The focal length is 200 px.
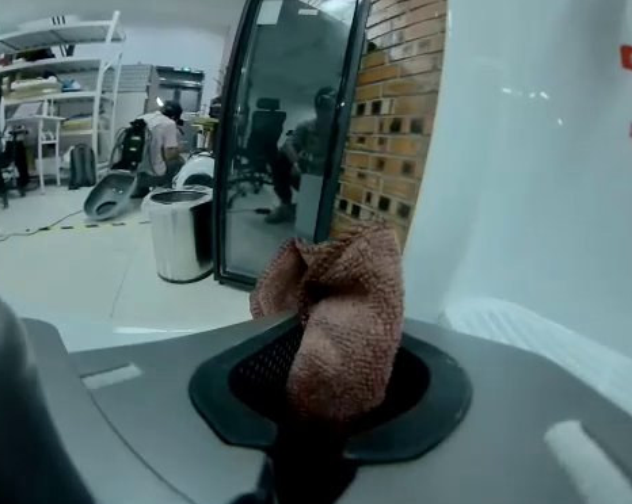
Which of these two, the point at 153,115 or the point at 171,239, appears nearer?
the point at 171,239

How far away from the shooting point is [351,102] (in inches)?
16.81

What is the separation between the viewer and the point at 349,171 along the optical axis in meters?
0.695

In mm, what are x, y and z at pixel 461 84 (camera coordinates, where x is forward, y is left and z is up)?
(48, -54, 59)

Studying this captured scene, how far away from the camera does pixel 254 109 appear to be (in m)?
0.484

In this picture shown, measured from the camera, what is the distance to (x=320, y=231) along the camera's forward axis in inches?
23.44

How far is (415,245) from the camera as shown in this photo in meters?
0.082

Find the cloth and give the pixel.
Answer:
(337, 316)

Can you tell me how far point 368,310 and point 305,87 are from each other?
0.601 m

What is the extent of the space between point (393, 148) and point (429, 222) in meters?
0.556

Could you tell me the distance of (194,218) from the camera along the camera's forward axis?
0.672 meters

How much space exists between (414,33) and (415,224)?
2.284 ft

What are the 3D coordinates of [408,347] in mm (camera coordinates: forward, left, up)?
(74, -35, -38)

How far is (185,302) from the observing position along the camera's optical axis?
643mm

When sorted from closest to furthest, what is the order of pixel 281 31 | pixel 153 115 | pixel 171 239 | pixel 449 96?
pixel 449 96
pixel 281 31
pixel 171 239
pixel 153 115

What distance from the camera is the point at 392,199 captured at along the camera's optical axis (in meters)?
0.560

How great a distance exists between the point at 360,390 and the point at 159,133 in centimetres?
200.0
